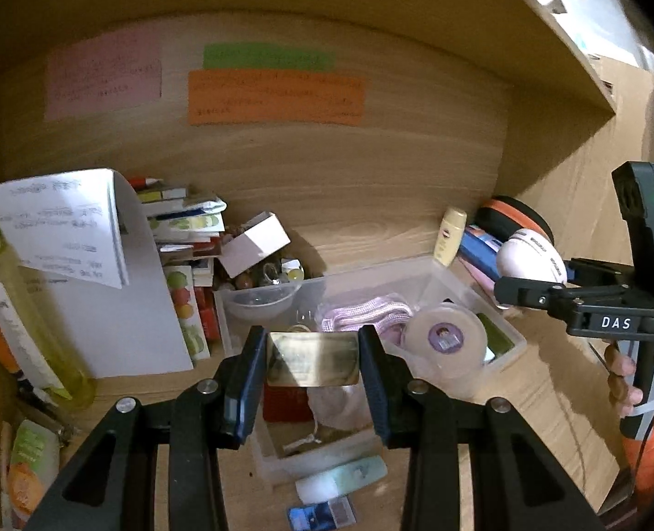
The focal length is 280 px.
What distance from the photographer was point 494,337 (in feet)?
0.763

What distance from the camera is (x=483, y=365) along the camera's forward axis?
0.191 m

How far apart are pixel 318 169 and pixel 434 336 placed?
9.22 inches

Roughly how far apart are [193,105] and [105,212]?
0.188 meters

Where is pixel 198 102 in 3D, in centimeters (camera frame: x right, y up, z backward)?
(-13.0, 16.7, -23.3)

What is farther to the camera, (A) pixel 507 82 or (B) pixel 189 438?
(A) pixel 507 82

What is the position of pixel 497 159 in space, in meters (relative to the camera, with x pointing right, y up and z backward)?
(0.326, 0.198, -0.438)

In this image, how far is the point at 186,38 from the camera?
0.187 meters

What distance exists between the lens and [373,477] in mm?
170

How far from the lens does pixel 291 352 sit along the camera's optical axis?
0.117 meters

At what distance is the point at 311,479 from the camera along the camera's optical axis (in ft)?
0.537

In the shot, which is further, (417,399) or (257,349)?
(257,349)

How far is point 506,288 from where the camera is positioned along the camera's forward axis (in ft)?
0.540

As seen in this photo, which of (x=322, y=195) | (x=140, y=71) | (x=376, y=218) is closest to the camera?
(x=140, y=71)

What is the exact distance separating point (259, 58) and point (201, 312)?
0.265 metres

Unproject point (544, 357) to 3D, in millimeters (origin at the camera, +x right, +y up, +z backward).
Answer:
(300, -126, -287)

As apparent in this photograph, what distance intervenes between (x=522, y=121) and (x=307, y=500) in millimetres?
604

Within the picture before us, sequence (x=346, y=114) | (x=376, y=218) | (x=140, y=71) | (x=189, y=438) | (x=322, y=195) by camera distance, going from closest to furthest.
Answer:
(x=189, y=438), (x=140, y=71), (x=346, y=114), (x=322, y=195), (x=376, y=218)

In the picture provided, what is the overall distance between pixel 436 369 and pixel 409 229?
1.017ft

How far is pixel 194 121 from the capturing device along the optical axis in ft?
0.794

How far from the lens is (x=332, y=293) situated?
0.958ft

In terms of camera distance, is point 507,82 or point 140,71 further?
point 507,82

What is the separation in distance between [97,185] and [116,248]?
0.036 m
